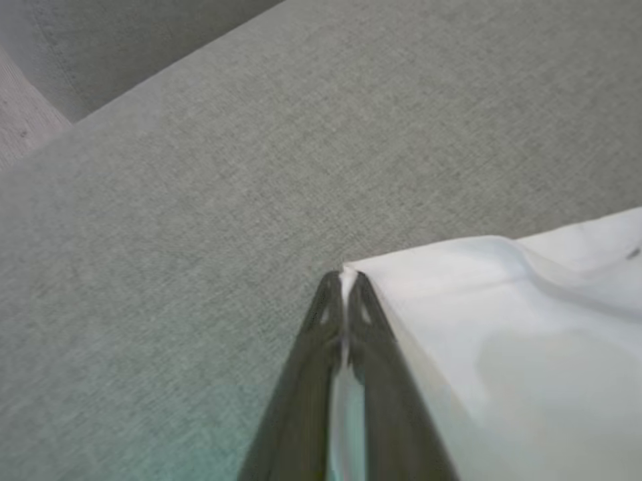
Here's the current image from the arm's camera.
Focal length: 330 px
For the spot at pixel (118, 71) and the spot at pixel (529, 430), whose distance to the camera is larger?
the spot at pixel (118, 71)
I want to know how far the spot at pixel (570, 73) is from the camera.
12.2 cm
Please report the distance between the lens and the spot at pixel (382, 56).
13.1 cm
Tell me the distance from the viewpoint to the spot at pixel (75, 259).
11.4 cm
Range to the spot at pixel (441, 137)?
11.7 cm
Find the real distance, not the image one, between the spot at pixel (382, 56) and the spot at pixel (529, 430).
14.1 cm
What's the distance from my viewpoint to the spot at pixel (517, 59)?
12.5 cm
